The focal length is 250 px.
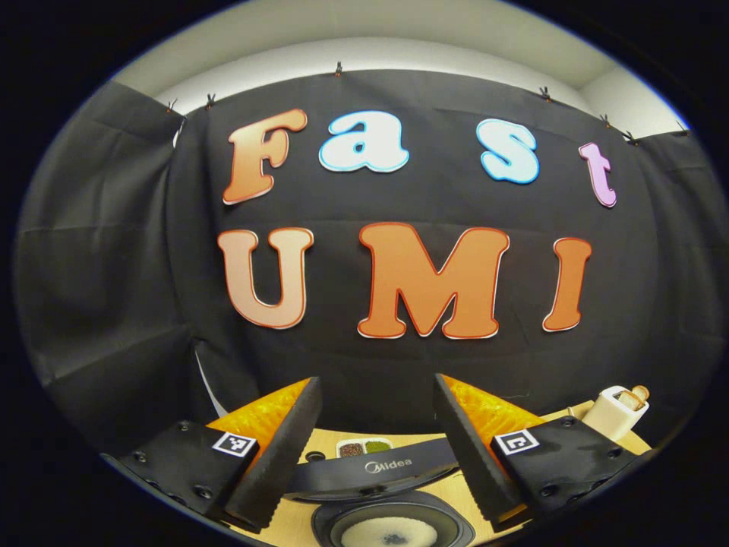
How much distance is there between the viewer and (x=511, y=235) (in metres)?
0.524

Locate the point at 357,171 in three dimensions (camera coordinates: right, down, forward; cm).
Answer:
(-2.0, -29.4, 56.6)

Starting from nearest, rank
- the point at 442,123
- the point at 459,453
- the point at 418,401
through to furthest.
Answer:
the point at 459,453 < the point at 442,123 < the point at 418,401

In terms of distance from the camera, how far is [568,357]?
51.8cm

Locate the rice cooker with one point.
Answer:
[391,523]

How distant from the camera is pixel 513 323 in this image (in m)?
0.542

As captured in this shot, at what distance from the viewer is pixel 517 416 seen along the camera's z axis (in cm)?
7.5

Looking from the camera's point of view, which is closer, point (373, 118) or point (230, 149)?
point (373, 118)

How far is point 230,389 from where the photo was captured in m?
0.747

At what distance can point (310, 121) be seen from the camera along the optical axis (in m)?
0.572

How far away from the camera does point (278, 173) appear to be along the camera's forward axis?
0.593 metres

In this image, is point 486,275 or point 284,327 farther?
point 284,327

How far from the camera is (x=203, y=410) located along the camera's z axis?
0.658m

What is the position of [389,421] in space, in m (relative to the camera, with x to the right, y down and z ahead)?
(0.072, 0.514, 0.616)

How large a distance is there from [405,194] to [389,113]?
29.6 cm

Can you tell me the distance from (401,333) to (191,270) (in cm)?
69.8

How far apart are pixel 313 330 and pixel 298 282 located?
0.484 ft

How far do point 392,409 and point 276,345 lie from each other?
405mm
